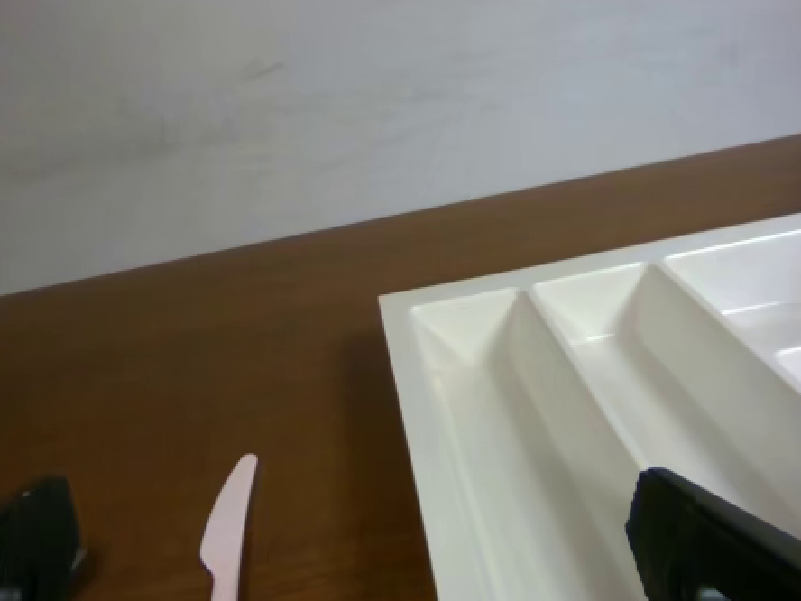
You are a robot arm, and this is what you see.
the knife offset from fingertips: left 6.9 cm, down 17.6 cm, forward 14.0 cm
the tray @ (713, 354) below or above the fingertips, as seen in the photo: above
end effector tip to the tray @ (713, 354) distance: 29.0 cm
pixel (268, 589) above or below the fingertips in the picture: below
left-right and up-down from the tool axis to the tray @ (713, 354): right 19.2 cm, down 9.3 cm
